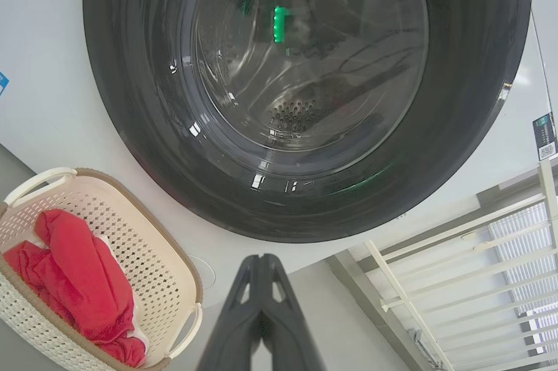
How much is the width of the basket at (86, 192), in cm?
Edge to edge, the basket at (86, 192) spans 29 cm.
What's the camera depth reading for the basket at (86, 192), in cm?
The basket at (86, 192) lies at roughly 47 cm from the camera.
